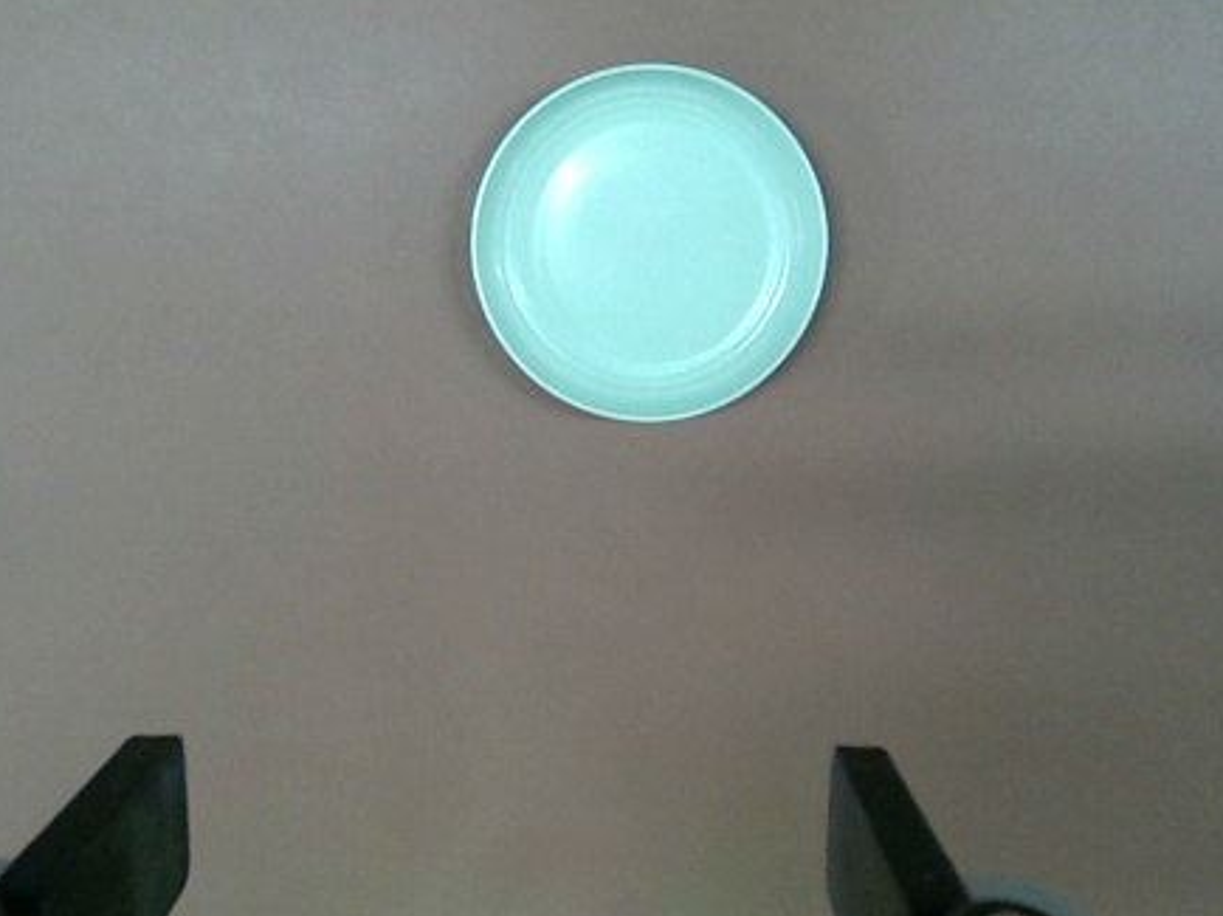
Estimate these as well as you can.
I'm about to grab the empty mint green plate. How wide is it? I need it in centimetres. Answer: 20.1
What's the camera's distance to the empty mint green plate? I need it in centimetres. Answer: 63.2
